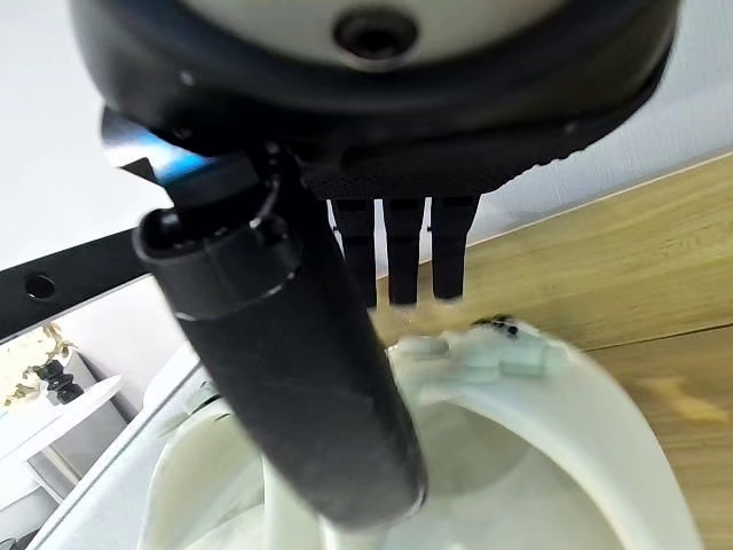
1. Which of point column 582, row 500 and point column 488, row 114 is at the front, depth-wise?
point column 488, row 114
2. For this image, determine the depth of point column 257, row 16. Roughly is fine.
40 millimeters
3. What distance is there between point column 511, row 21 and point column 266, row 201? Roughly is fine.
39 millimeters
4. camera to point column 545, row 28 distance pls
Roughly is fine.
41 millimeters
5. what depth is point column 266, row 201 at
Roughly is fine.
53 millimeters
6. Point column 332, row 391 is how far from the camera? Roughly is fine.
60 millimeters
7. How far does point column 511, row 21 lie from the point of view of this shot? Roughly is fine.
41 millimeters
